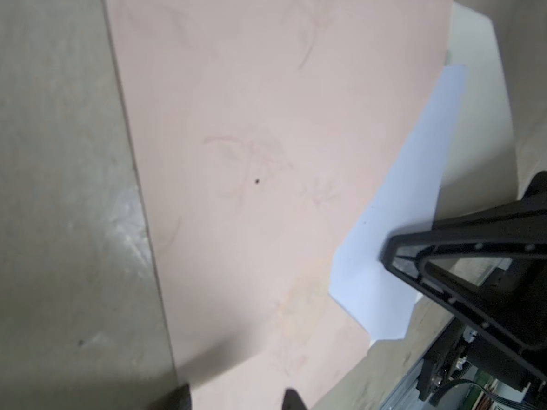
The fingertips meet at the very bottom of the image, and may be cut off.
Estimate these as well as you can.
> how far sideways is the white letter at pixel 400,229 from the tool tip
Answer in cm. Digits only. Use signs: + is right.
7.6
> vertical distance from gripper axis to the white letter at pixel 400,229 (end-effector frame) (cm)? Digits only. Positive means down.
-2.4
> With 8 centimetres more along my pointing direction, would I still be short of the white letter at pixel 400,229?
no
